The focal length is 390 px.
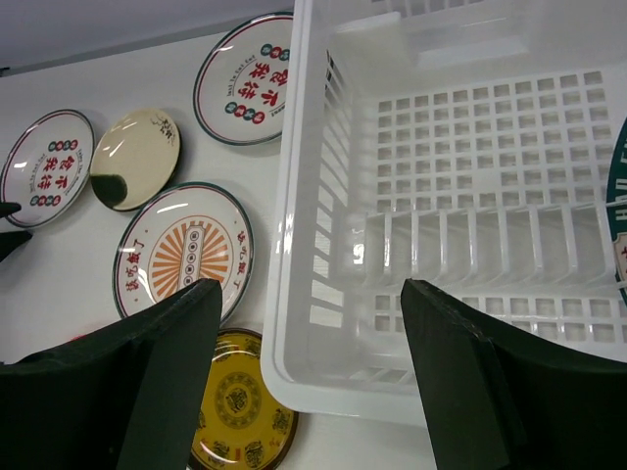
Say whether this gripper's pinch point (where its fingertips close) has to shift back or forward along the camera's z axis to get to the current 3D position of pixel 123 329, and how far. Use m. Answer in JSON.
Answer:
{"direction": "back", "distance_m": 0.057}

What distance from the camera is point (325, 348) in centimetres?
31.4

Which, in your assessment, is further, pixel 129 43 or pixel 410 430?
pixel 129 43

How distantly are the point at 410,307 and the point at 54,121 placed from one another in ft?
2.337

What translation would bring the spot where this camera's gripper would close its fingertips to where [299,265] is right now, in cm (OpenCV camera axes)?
(-0.8, 0.3, 13.0)

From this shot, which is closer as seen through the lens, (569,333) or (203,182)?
(569,333)

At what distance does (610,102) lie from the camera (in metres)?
0.352

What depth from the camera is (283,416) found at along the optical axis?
0.375 metres

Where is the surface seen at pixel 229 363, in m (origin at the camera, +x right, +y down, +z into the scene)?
(-0.086, 0.139, 0.411)

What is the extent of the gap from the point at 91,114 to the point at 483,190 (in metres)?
0.596

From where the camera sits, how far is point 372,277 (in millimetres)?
348

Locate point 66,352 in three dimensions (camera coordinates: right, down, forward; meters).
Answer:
(-0.050, 0.024, 0.078)

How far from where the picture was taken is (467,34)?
41.0cm

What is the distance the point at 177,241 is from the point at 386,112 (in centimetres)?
29.4

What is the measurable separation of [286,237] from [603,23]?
12.95 inches

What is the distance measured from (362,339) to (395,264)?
0.086 metres

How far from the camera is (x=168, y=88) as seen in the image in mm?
572

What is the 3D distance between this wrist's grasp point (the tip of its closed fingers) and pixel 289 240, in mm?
127

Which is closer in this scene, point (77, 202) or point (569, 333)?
point (569, 333)

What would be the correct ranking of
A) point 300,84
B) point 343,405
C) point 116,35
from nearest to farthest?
point 343,405, point 300,84, point 116,35

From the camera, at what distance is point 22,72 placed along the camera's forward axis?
73.0 centimetres

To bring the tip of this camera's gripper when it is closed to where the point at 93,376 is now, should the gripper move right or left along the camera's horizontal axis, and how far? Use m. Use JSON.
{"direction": "left", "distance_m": 0.037}

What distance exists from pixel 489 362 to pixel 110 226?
0.554 metres

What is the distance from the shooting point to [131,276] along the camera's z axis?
0.481m

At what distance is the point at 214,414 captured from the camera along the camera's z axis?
40.1cm

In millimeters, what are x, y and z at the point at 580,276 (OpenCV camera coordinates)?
(213, 34, 300)

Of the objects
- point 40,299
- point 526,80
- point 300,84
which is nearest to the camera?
point 300,84
